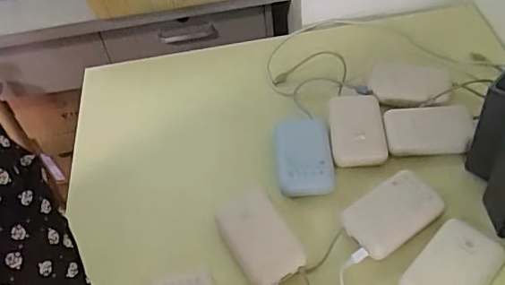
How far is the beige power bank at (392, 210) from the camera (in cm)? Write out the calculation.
Opposite edges: (355, 240), (427, 184)
Actual span: about 9.5 cm
Span in the image = sqrt((427 - 355)^2 + (240 - 184)^2) = 91 px
Focal length: about 530 px
Depth = focal length * actual span / span in the image = 530 * 9.5 / 91 = 55.3 cm
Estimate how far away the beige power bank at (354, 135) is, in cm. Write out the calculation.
Opposite edges: (358, 95), (358, 166)
Actual span: about 8.6 cm
Span in the image = 166 - 95 = 71 px
Depth = focal length * actual span / span in the image = 530 * 8.6 / 71 = 64.2 cm
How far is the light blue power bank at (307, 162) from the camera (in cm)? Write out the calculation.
Opposite edges: (305, 119), (305, 196)
Actual span: about 8.9 cm
Span in the image = 196 - 119 = 77 px
Depth = focal length * actual span / span in the image = 530 * 8.9 / 77 = 61.3 cm
